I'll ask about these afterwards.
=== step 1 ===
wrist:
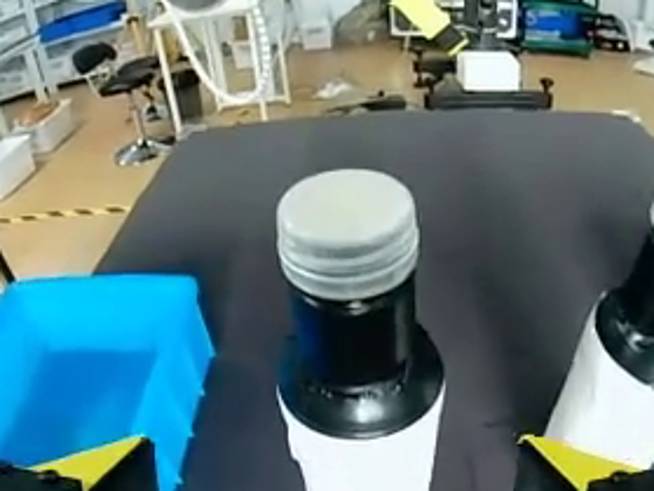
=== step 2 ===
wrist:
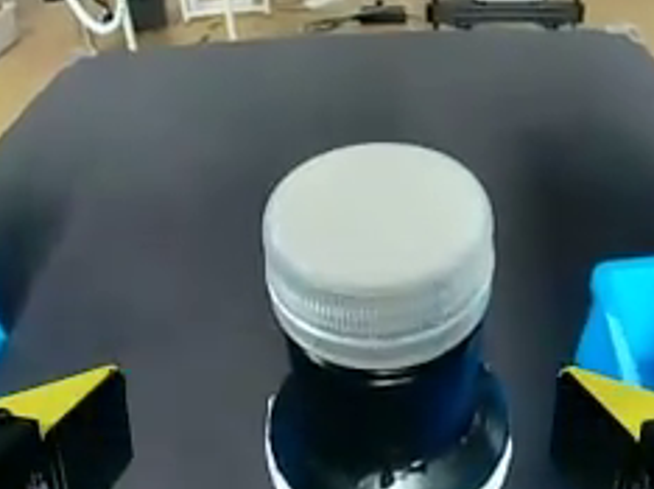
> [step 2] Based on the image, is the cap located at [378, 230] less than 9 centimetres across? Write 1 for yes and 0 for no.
1
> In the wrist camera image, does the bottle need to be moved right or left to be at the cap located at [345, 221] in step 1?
Left
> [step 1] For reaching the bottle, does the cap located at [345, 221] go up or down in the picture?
Down
